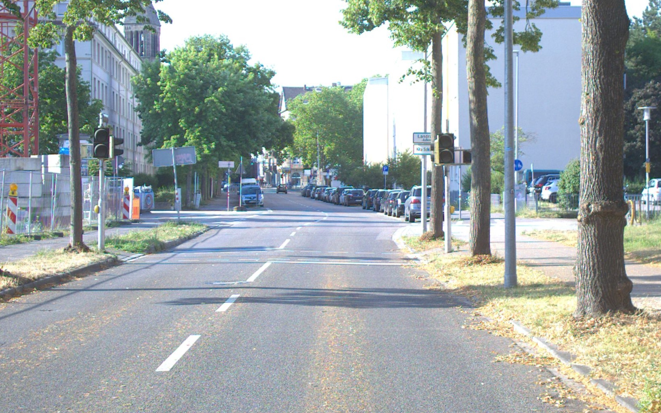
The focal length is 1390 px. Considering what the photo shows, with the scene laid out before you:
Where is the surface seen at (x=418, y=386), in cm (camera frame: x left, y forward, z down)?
(-71, 1114, 144)

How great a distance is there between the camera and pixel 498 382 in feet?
37.3

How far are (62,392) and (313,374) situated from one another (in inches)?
85.5

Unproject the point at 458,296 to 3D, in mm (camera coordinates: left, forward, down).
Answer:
(-1930, 20908, 1352)

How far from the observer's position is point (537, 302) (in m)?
18.3

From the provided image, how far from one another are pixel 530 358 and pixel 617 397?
2.72m

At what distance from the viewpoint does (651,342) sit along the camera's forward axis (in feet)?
43.4

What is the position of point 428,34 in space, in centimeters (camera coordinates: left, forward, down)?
(-264, 3743, -461)

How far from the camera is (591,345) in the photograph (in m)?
13.1

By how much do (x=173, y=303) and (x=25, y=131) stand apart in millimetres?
41412

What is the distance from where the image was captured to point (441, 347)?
547 inches

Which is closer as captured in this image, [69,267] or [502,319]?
[502,319]

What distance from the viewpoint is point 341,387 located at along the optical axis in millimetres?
11050

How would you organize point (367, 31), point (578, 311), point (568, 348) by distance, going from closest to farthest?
point (568, 348) → point (578, 311) → point (367, 31)

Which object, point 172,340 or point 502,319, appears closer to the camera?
point 172,340

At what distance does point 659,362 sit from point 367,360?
268cm

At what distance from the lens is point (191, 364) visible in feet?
40.6

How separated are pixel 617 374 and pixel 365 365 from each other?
239 cm

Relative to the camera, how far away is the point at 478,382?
11.4 metres

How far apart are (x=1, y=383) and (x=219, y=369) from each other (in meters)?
1.86

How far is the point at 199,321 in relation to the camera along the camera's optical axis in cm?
1647

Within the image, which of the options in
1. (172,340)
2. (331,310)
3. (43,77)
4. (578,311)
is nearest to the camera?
(172,340)
